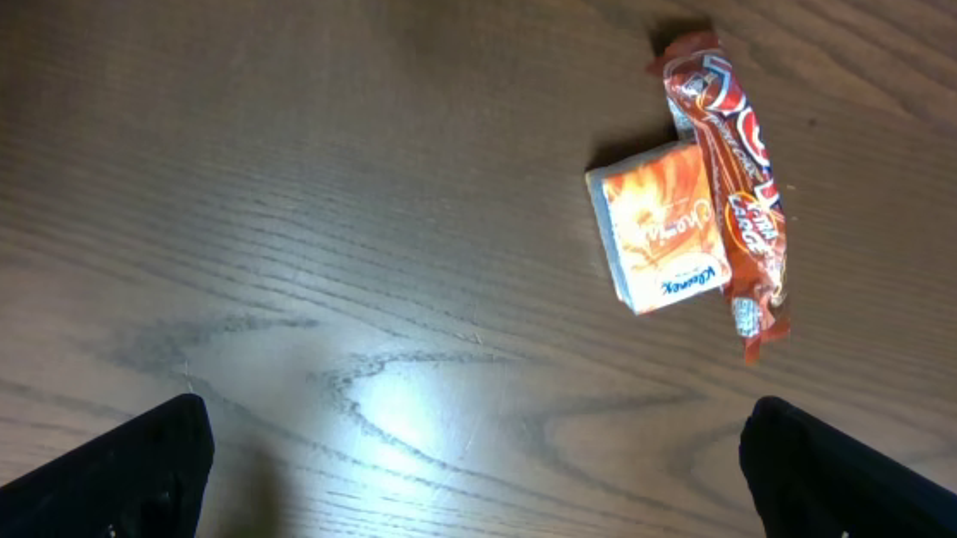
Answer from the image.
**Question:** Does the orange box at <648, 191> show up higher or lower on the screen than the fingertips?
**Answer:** Higher

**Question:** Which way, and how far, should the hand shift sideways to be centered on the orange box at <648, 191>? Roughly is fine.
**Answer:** Right 0.08 meters

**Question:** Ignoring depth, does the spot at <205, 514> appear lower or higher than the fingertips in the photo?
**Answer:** Lower

